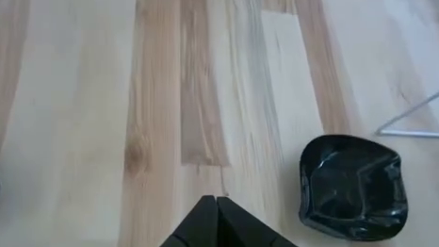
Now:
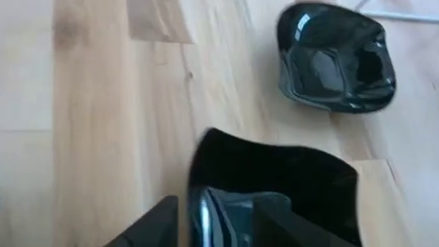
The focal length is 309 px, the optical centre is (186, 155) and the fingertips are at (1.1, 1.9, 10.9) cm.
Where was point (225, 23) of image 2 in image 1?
[259, 146]
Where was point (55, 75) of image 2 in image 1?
[123, 195]
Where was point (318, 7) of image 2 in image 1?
[340, 138]
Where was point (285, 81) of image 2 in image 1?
[304, 207]
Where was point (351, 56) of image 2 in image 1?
[366, 180]
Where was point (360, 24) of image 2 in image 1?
[377, 152]
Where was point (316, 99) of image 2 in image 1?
[331, 222]
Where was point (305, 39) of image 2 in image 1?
[325, 165]
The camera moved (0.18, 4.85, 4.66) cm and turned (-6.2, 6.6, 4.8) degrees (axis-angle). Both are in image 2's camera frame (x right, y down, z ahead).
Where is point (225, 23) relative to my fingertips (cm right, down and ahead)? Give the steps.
Match in image 1: (259, 146)
Lens distortion: small
With the camera's turn undone = (259, 146) rotated by (6.2, -6.6, -4.8) degrees = (220, 108)
Parallax in y = 108 − 23 = 85 px
Pixels from centre = 108 − 155 = -47 px
Depth = (focal length × move down − pixels from centre × move ahead) / parallax = (309 × 4.85 − (-47) × 4.66) / 85 = (1498.65 − (-219.02)) / 85 = 1717.67 / 85 = 20.2 cm
Right of the camera = (x − centre x) × depth / focal length = (225 − 186) × 20.2 / 309 = 2.5 cm
Down from the camera = (y − centre y) × depth / focal length = (23 − 155) × 20.2 / 309 = -8.6 cm
Offset = (right, down, depth) − fingertips = (2.5, -8.6, 20.2) − (1.1, 1.9, 10.9) = (1.4, -10.5, 9.3) cm
Would closing now pinch that exact spot? no
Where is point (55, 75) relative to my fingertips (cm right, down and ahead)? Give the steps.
Match in image 1: (123, 195)
Lens distortion: small
With the camera's turn undone = (123, 195) rotated by (6.2, -6.6, -4.8) degrees = (88, 169)
Parallax in y = 169 − 75 = 94 px
Pixels from centre = 169 − 155 = 14 px
Depth = (focal length × move down − pixels from centre × move ahead) / parallax = (309 × 4.85 − 14 × 4.66) / 94 = (1498.65 − 65.24) / 94 = 1433.41 / 94 = 15.2 cm
Right of the camera = (x − centre x) × depth / focal length = (55 − 186) × 15.2 / 309 = -6.4 cm
Down from the camera = (y − centre y) × depth / focal length = (75 − 155) × 15.2 / 309 = -3.9 cm
Offset = (right, down, depth) − fingertips = (-6.4, -3.9, 15.2) − (1.1, 1.9, 10.9) = (-7.5, -5.8, 4.3) cm
Would closing now pinch that exact spot? no
